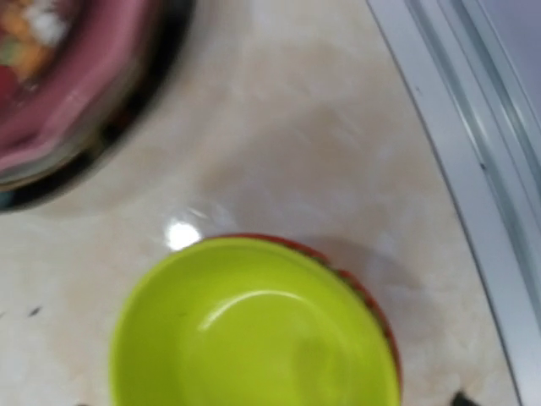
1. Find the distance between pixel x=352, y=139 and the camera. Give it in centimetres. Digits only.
21.1
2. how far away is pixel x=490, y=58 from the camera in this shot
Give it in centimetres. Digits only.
21.0
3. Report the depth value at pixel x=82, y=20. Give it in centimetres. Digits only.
16.5
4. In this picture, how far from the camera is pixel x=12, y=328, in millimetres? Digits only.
238
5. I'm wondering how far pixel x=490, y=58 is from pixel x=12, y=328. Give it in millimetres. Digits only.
319
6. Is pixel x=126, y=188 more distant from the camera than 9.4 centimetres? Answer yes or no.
Yes.
